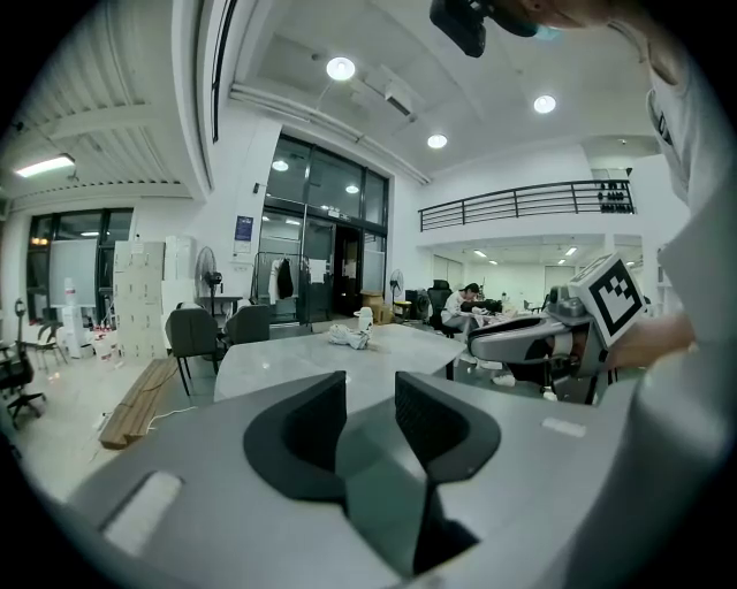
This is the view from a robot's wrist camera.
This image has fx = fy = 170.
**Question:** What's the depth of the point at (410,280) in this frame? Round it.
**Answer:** 544 centimeters.

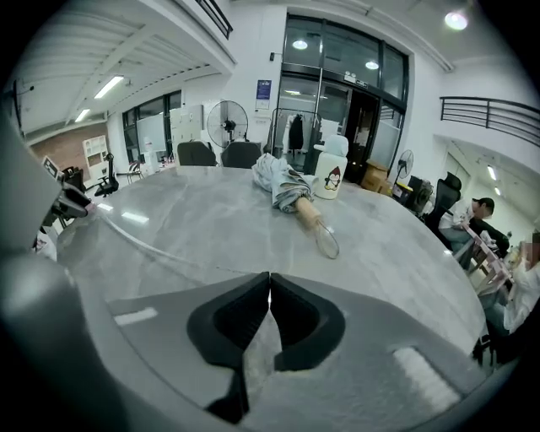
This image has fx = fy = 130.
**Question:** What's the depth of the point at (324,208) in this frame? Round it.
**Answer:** 31 centimeters.

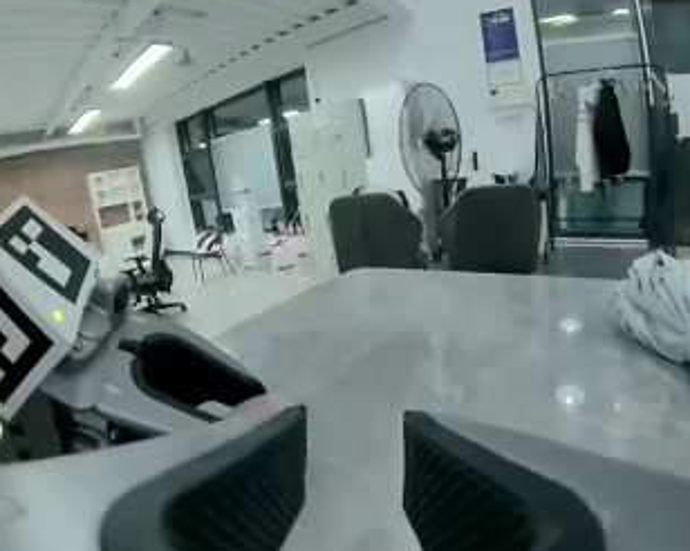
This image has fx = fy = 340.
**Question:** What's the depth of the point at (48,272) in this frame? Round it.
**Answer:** 13 centimeters.

